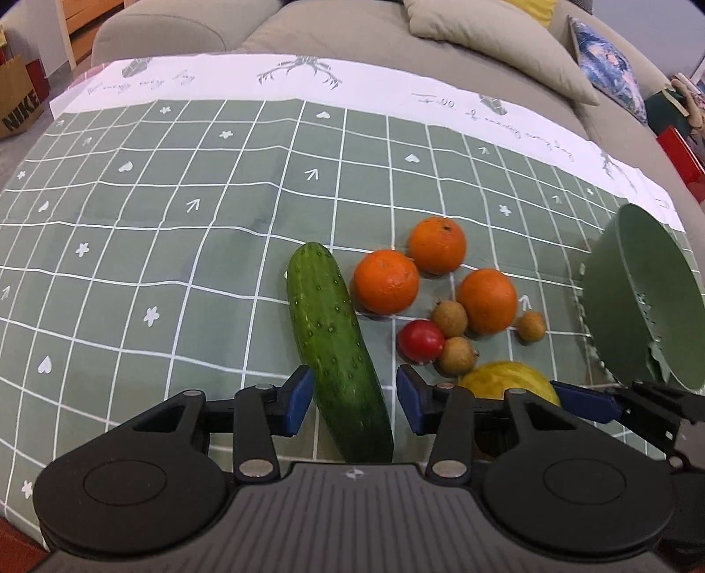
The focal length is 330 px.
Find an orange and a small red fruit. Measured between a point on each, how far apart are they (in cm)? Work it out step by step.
Orange: at (385, 279), depth: about 20.3 cm
Small red fruit: at (419, 341), depth: about 20.1 cm
Gap in the image plane: about 4.4 cm
Depth gap = 20.3 - 20.1 = 0.2 cm
Total distance = sqrt(gap in the image plane^2 + depth gap^2) = sqrt(4.4^2 + 0.2^2) = 4.4 cm
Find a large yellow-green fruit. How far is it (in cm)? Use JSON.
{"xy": [488, 381], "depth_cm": 17.0}
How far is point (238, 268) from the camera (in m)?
0.22
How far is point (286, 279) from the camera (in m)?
0.23
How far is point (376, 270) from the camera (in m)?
0.20
